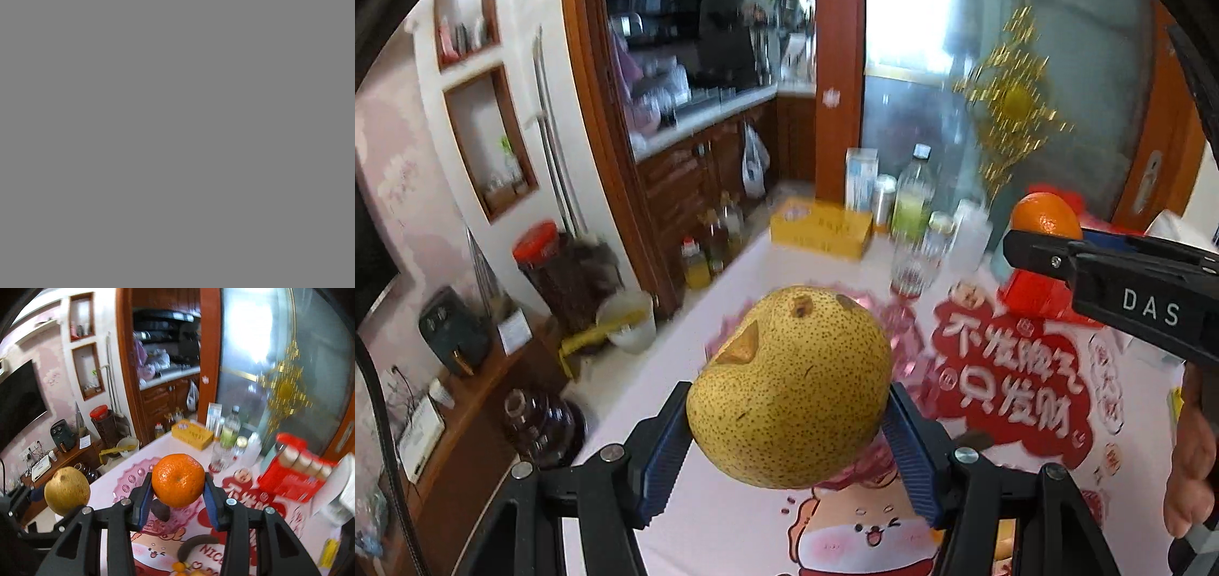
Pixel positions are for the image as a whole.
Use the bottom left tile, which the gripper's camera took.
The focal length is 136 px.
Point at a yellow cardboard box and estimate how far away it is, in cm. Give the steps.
Location: (192, 434)
Endpoints: (174, 424), (211, 443)
Size in pixels = sqrt((211 - 174)^2 + (443 - 424)^2) = 42 px
Physical size: about 19.9 cm
Depth = focal length * physical size / size in pixels = 136 * 19.9 / 42 = 64.4 cm
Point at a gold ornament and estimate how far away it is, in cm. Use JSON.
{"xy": [286, 387], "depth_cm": 35.8}
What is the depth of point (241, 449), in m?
0.544
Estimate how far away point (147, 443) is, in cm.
155.9
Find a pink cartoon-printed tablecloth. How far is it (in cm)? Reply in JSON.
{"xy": [155, 549], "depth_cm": 29.7}
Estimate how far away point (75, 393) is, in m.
1.085
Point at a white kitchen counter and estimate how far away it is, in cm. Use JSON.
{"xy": [171, 376], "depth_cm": 145.9}
